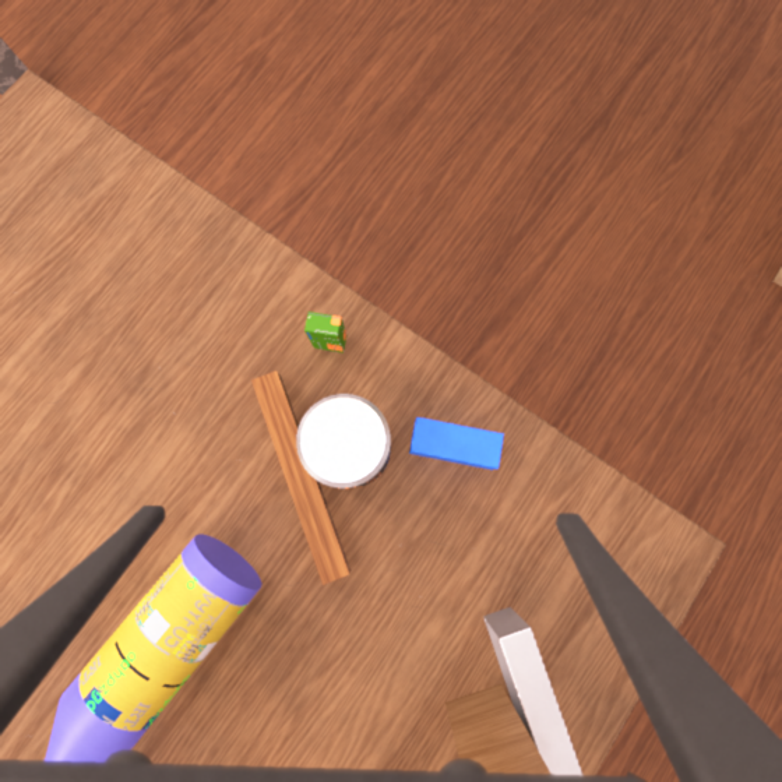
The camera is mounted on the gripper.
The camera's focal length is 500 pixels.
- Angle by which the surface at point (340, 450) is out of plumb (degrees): 90
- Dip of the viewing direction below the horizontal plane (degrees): 79
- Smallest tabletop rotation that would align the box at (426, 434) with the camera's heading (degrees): 80
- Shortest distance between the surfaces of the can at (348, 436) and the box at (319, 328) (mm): 62
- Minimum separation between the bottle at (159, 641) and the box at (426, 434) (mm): 168
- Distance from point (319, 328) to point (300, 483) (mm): 138
